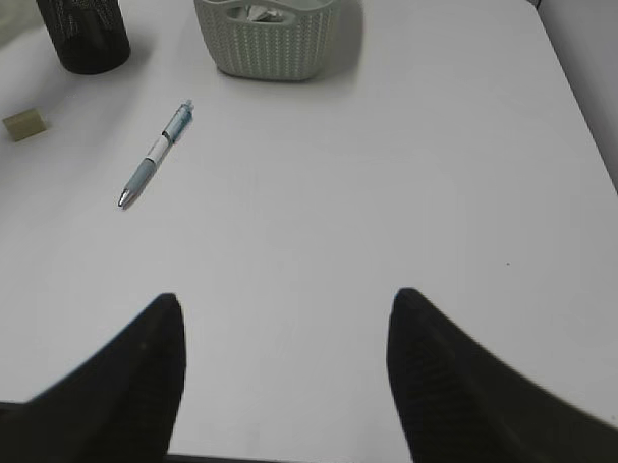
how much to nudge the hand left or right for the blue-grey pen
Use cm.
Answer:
10.6 left
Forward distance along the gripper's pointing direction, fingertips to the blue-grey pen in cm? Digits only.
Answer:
37.5
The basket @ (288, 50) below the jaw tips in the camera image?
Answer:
no
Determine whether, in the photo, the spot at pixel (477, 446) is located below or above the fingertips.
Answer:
below
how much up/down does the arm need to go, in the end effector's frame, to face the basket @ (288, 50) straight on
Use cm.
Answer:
2.6 up
